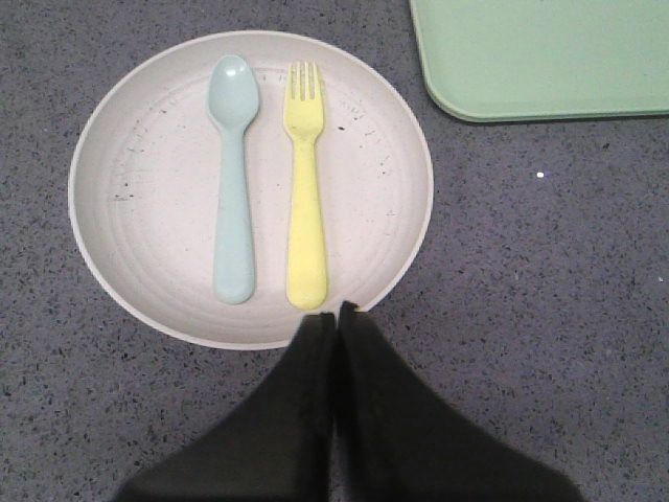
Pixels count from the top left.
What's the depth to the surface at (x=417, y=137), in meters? ~0.304 meters.
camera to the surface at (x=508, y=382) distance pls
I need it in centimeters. ~27.7 centimeters.
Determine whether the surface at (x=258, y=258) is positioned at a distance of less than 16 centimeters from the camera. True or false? False.
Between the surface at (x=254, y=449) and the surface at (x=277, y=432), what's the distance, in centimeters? ~0.5 centimeters.
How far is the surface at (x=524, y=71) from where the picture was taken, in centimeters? ~35.7 centimeters.
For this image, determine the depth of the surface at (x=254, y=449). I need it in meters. ~0.064 meters.
